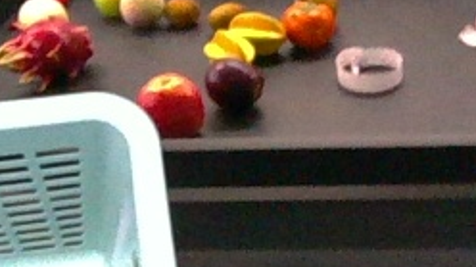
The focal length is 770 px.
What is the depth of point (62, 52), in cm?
118.5
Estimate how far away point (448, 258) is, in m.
0.786
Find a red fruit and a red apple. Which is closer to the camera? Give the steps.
Red fruit: pixel (50, 50), depth ≈ 117.9 cm
Red apple: pixel (169, 98), depth ≈ 101.5 cm
Comparison: 101.5 < 117.9
Answer: red apple
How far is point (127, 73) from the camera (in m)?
1.210
